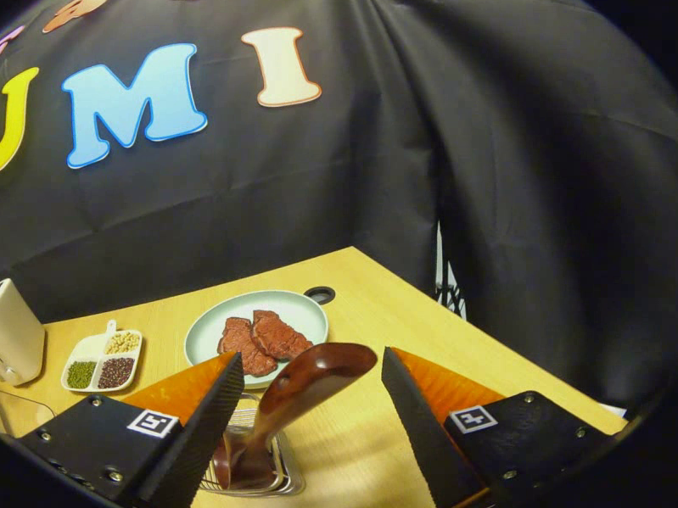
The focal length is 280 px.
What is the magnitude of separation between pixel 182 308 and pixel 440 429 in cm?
47.8

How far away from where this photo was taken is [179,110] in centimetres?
44.1

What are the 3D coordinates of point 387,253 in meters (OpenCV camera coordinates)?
(0.139, -0.002, 0.772)

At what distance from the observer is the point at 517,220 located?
56.7cm

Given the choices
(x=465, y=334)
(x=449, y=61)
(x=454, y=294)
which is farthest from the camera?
(x=454, y=294)

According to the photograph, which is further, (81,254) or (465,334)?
(81,254)

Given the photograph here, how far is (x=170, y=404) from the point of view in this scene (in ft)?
0.24

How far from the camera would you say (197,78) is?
43.1cm

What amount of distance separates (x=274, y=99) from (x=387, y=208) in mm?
432

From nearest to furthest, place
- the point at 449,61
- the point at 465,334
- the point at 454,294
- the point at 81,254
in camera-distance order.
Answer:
the point at 465,334
the point at 81,254
the point at 449,61
the point at 454,294

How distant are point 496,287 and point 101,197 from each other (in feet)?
3.25

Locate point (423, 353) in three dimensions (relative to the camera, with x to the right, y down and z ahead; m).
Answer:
(0.107, 0.139, 0.306)

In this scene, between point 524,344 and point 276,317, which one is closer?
point 276,317

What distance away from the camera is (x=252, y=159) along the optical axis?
22.09 inches

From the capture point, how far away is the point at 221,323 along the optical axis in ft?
1.22

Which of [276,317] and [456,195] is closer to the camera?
[276,317]

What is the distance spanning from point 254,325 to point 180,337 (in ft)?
0.42

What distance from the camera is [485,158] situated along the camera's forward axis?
56.6cm

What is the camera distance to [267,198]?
60.4 centimetres

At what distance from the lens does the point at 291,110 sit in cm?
56.1

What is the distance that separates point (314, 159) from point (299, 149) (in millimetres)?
45

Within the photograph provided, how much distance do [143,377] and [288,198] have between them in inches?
20.41

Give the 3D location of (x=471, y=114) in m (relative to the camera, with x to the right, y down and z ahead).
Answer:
(0.344, -0.386, 0.542)
